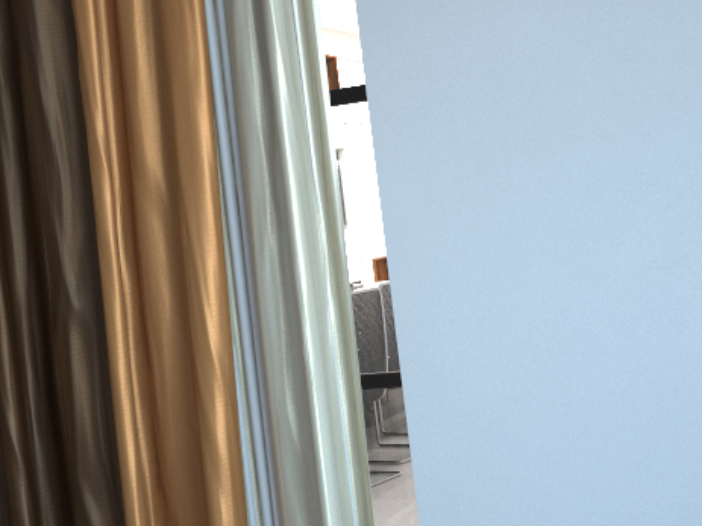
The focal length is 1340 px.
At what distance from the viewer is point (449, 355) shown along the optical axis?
2.13 m

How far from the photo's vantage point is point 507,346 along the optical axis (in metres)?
2.09

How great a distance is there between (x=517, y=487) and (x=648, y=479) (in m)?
0.20

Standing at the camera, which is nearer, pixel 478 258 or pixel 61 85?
pixel 478 258

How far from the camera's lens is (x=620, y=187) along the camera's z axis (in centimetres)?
201

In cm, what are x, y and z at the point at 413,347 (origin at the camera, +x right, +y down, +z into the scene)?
(10, 13, 215)

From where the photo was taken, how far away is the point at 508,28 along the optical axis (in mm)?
2052

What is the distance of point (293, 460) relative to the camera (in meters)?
2.15

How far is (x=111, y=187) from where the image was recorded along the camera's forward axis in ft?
7.18

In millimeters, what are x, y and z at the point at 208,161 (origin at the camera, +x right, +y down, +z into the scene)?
(-226, -162, 2134)

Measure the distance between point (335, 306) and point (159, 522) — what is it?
48 cm

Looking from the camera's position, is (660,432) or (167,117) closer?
(660,432)

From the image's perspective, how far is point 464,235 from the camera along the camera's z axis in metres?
2.10

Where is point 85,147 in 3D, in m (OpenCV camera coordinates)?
(-0.45, -0.19, 2.26)

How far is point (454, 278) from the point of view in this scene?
6.94ft

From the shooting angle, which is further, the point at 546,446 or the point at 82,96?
the point at 82,96

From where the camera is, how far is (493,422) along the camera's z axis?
2111 millimetres

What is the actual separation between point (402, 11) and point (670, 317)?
2.07 feet

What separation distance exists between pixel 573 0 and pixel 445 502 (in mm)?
810

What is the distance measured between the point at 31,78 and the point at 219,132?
13.4 inches

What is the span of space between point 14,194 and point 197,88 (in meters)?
0.41
